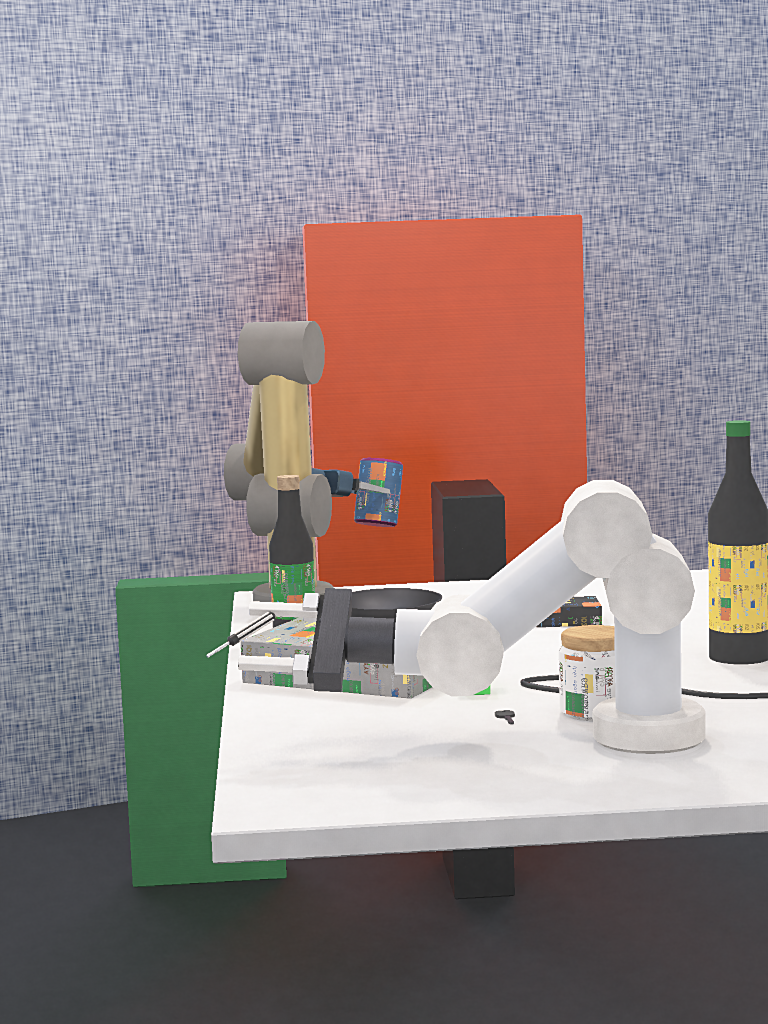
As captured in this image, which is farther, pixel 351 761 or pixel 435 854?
pixel 435 854

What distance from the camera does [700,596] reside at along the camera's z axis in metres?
2.626

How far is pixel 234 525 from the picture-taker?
472.1 centimetres

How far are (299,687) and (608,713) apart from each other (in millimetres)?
454

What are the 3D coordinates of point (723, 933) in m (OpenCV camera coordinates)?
(0.708, 0.879, 3.661)

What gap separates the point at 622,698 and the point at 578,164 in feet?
10.961

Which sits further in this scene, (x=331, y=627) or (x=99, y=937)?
(x=99, y=937)

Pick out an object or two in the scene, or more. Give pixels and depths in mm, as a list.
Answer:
- bowl [391, 601]: 2595 mm
- bottle [738, 559]: 2178 mm

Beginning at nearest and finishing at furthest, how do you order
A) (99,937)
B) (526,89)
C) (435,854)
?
(99,937) < (435,854) < (526,89)

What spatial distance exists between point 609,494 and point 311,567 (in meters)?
0.674

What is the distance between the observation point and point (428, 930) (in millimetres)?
3734

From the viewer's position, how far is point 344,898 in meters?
3.937

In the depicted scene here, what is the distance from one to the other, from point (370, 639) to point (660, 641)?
305 millimetres

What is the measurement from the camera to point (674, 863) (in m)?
4.084

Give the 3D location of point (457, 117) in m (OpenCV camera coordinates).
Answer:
(0.201, -1.082, 4.815)

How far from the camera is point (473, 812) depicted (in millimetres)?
1658

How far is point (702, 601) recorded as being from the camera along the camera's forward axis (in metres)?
2.589

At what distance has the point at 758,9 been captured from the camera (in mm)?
5124
